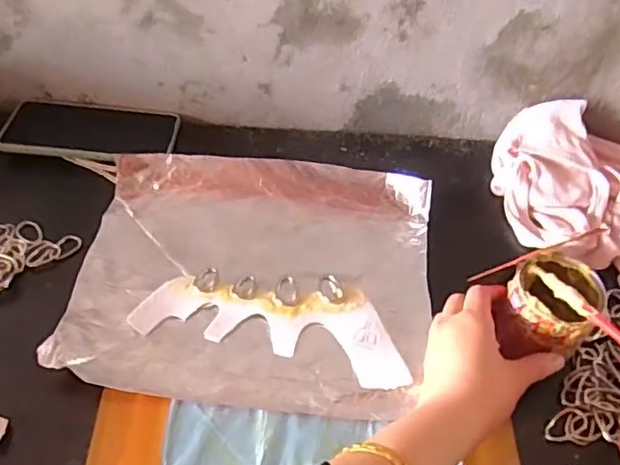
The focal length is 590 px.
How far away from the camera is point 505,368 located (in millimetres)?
408

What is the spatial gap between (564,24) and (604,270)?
0.228m

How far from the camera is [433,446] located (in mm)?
338

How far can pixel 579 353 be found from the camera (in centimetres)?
46.9

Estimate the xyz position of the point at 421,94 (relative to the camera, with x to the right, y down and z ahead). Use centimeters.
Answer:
(11.5, -14.2, 61.1)

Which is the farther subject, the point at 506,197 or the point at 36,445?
the point at 506,197

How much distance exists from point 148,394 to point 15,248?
18.9cm

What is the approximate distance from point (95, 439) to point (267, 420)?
0.120m

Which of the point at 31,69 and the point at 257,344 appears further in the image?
the point at 31,69

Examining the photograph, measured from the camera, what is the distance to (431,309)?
49.2cm

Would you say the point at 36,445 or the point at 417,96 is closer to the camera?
the point at 36,445

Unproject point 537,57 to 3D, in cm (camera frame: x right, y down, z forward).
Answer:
(22.0, -16.9, 57.0)

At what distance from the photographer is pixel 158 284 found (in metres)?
0.506

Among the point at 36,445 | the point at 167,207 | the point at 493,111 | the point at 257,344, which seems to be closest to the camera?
the point at 36,445

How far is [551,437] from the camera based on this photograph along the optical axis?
0.430 metres

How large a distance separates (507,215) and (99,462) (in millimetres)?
409

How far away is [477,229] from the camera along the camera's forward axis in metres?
0.557

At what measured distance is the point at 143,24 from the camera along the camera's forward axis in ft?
1.855

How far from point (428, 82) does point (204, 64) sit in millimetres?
225

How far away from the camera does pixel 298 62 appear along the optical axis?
587 millimetres

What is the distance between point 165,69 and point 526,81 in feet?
1.190

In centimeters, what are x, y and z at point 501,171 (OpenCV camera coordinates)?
(19.1, -6.1, 58.7)

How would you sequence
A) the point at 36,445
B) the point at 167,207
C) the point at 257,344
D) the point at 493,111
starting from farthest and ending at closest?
the point at 493,111 → the point at 167,207 → the point at 257,344 → the point at 36,445
